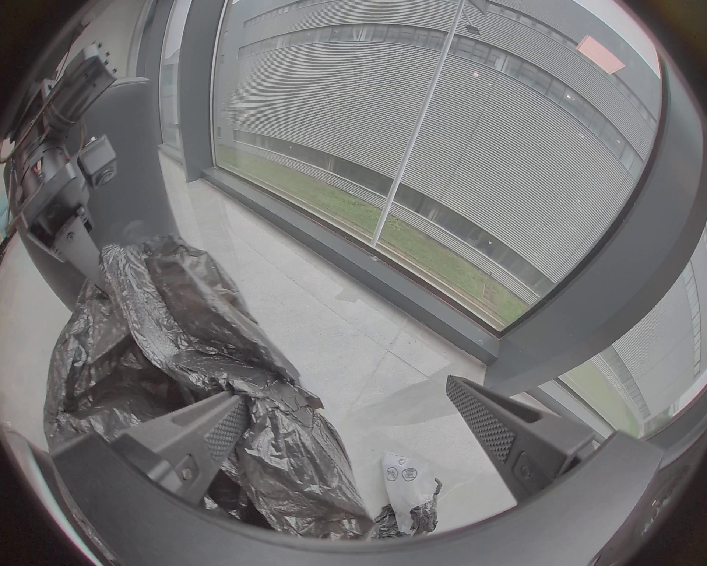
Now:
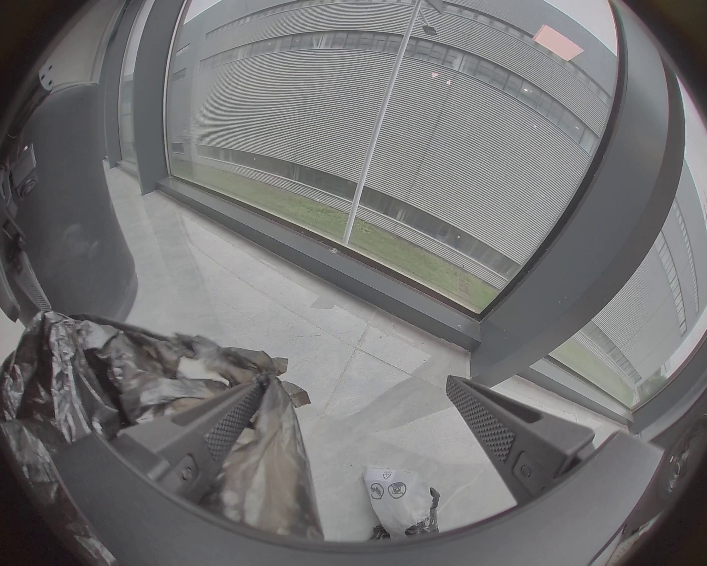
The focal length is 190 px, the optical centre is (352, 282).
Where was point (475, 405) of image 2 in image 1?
on the gripper
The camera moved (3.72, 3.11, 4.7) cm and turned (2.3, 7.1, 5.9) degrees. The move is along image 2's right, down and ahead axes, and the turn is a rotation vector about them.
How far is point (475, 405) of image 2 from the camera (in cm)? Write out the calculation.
Match in image 1: it moves with the camera, so can't triangulate
Estimated depth ≈ 6.3 cm
